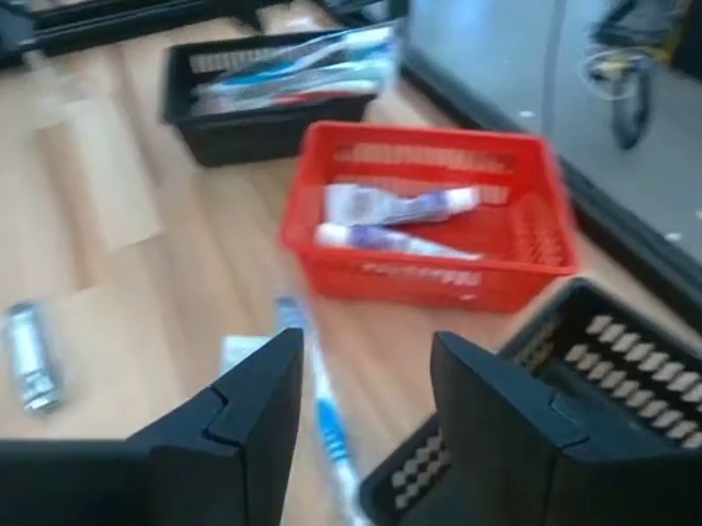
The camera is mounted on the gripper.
### The silvery sachet at <27, 355>, left of the hand or right of it?
(A) right
(B) left
(B)

### Work out how far the gripper fingertips are from the red basket at <432, 219>.
(A) 0.33 m
(B) 0.10 m
(C) 0.15 m
(D) 0.22 m
(D)

### where's the blue toothbrush packet at <325, 402> from the tool tip, lateral vertical and depth
(A) left by 0.01 m, down by 0.09 m and forward by 0.10 m
(B) left by 0.01 m, up by 0.09 m and forward by 0.10 m
(A)

